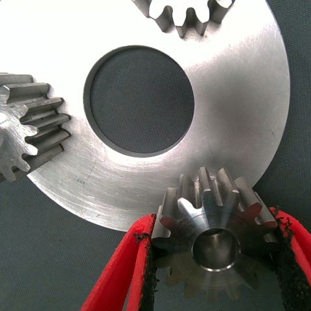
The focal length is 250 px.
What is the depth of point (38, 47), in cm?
10.7
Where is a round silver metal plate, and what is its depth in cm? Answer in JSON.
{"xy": [239, 84], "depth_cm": 11.4}
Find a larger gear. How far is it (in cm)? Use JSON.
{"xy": [214, 243], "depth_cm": 8.3}
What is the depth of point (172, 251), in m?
0.079
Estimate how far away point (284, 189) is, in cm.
13.5
